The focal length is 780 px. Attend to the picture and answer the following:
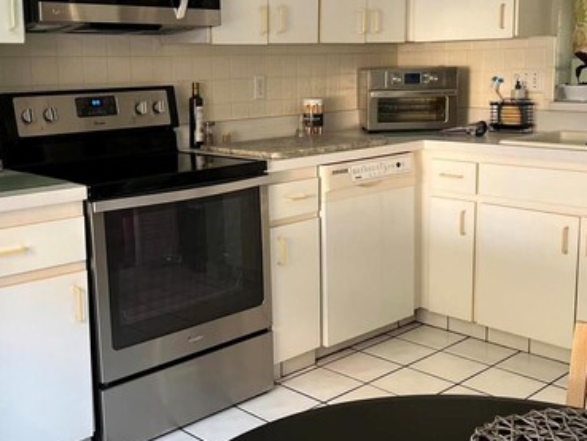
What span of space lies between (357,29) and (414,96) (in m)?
0.48

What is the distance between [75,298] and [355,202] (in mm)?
1369

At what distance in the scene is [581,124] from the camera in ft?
12.4

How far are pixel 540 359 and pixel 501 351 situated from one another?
0.17 meters

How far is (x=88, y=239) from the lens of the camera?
8.01 ft

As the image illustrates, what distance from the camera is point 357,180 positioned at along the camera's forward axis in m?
3.35

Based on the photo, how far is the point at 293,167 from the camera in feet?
10.2

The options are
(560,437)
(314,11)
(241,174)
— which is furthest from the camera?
(314,11)

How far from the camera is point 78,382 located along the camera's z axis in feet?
8.19

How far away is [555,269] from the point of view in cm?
331

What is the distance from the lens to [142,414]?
268 centimetres

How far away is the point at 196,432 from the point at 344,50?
2163mm

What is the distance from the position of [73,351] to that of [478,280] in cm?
189

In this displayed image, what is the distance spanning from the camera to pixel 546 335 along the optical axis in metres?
3.39

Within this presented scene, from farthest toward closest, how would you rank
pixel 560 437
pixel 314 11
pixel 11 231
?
pixel 314 11 > pixel 11 231 > pixel 560 437

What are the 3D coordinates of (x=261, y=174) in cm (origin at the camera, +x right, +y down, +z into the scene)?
(-12, -18, 297)

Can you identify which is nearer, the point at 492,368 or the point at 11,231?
the point at 11,231

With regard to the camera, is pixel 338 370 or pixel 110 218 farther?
pixel 338 370

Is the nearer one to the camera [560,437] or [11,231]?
[560,437]

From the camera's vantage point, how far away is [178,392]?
2.78 metres

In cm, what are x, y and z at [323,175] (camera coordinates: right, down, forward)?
(12, -18, 321)

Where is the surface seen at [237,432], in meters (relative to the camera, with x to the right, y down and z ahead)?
(-0.20, 0.74, 2.77)

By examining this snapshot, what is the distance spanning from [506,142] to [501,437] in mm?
2364
